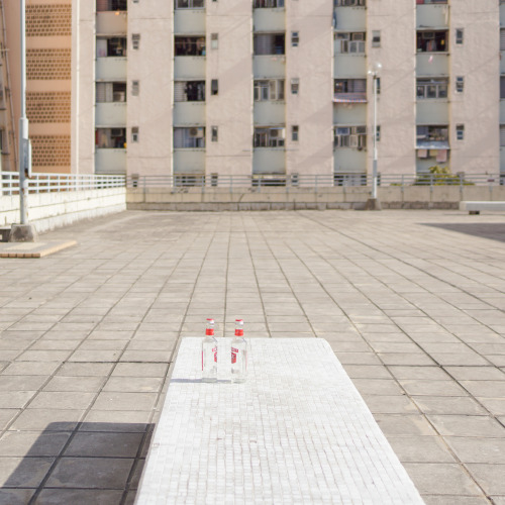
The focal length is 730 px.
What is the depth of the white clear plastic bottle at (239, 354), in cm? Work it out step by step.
Edges: (238, 319), (238, 382)
Actual size ~ 34.4 cm
Size in the image = 382 - 319 = 63 px
Depth = focal length * actual size / size in the image = 730 * 34.4 / 63 = 398.6 cm
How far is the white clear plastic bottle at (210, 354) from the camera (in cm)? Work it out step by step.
Edges: (209, 318), (209, 381)
Actual size ~ 34.6 cm
Size in the image = 381 - 318 = 63 px
Depth = focal length * actual size / size in the image = 730 * 34.6 / 63 = 400.9 cm
